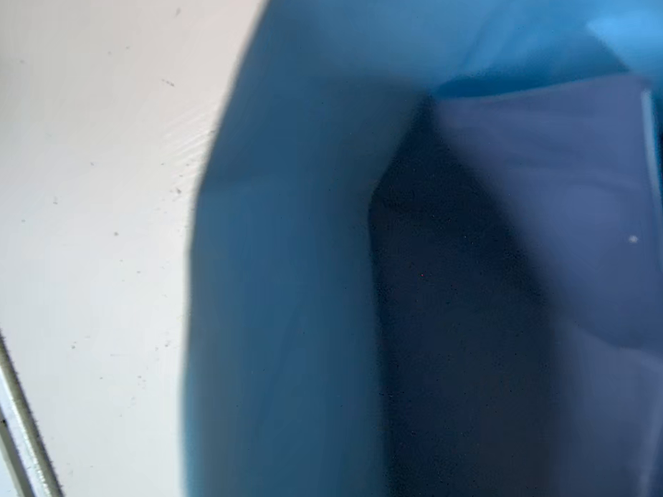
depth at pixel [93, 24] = 29.2 centimetres.
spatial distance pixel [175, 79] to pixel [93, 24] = 5.4 centimetres.
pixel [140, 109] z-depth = 28.6 centimetres.
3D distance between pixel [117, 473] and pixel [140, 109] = 18.8 centimetres.
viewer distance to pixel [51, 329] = 31.4 centimetres.
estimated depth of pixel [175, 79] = 27.8 centimetres.
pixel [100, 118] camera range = 29.5 centimetres.
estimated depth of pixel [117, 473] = 30.5 centimetres.
